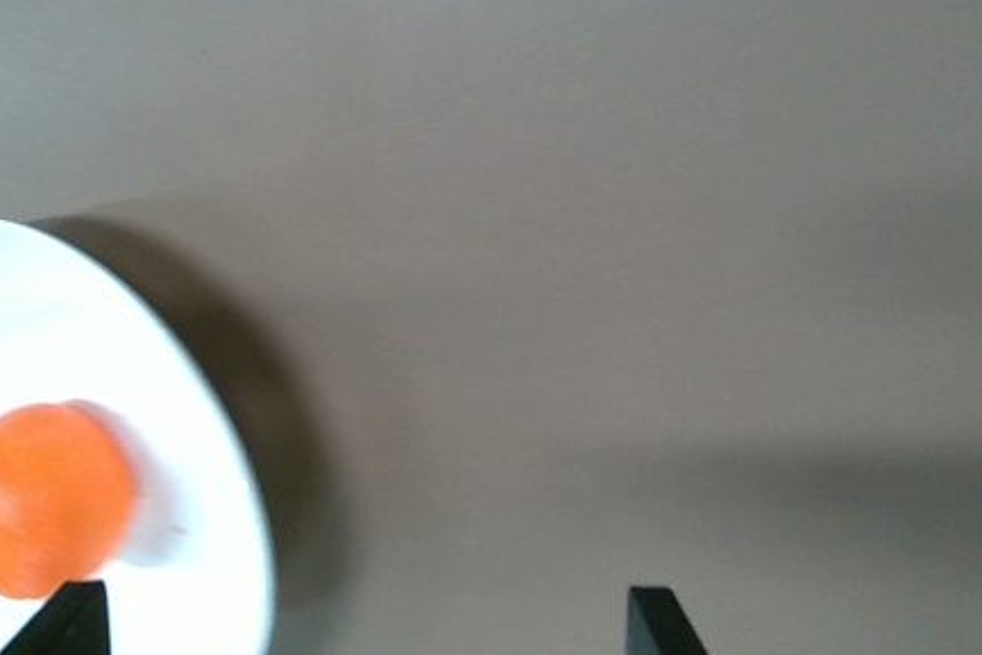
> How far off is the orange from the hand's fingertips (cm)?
20
